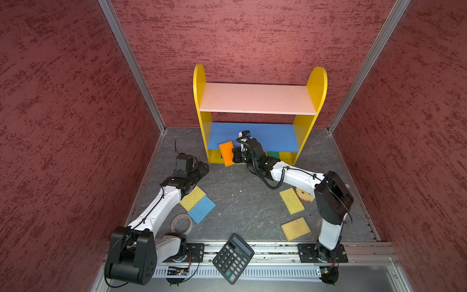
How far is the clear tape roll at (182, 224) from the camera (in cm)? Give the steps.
Real size ≈ 10.4 cm
Opposite edges: (175, 217), (190, 232)
Size in the image = √((190 - 175)² + (232 - 217)²) = 21 px
Focal length ≈ 180 px
Depth = focal length × real size / size in the image = 180 × 10.4 / 21 = 89.1 cm
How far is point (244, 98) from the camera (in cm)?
79.7
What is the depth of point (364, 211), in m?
0.92
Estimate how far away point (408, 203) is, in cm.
70.1
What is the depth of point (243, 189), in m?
0.94
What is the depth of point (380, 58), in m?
0.85
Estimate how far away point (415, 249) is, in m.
0.67
